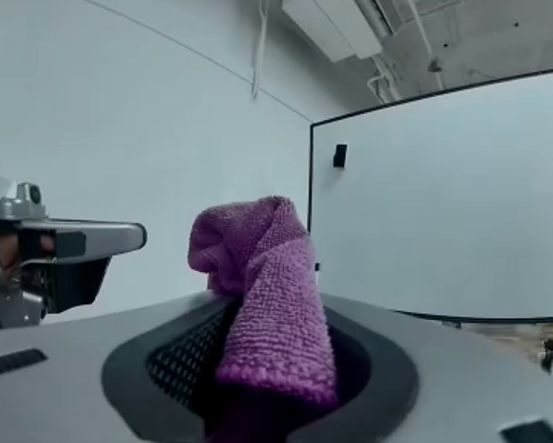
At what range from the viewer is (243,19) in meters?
1.36

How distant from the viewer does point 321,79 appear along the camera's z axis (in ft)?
7.19

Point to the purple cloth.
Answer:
(269, 299)

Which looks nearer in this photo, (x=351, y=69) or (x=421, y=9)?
(x=421, y=9)

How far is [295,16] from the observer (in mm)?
1440

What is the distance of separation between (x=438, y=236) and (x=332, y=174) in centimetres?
54.0

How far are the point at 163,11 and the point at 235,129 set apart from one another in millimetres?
861

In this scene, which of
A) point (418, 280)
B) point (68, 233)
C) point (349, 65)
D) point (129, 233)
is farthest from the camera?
point (349, 65)

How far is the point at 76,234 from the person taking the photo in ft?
0.51

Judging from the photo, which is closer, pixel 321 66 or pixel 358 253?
pixel 358 253

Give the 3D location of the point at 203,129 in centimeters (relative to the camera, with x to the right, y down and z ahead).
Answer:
(-40.9, -50.1, 118.1)

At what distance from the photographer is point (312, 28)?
1.56 m

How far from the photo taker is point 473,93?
2.184 ft

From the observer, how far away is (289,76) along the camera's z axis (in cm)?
176.5

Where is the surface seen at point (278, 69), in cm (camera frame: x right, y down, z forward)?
(2.6, -125.1, 166.3)

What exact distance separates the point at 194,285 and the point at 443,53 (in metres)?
4.01

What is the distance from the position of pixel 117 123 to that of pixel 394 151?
48.39 inches

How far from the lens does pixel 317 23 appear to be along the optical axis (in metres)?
1.51
